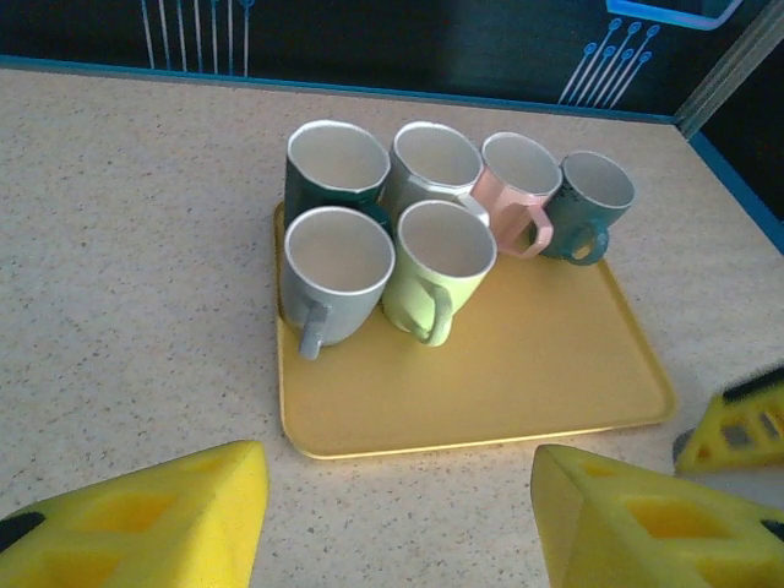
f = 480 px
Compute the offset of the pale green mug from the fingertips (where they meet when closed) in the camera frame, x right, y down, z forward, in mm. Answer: (43, -74, 302)
